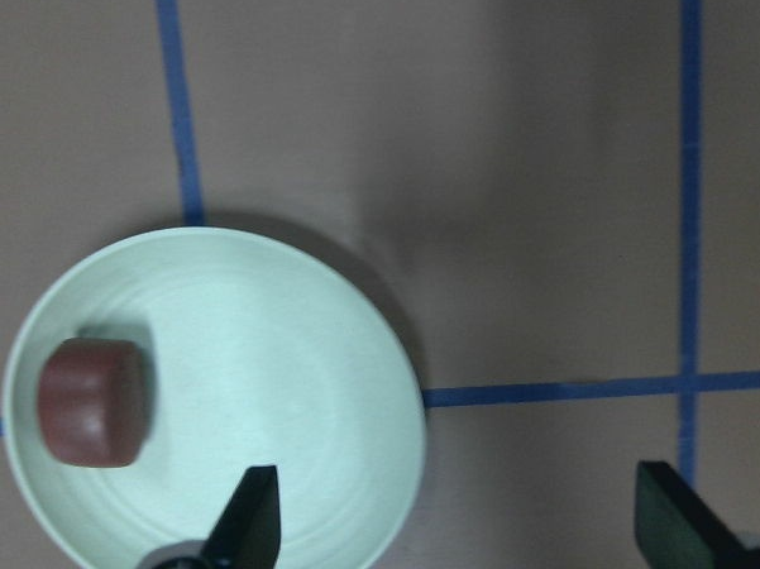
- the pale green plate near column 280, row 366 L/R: left
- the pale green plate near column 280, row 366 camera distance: 0.30 meters
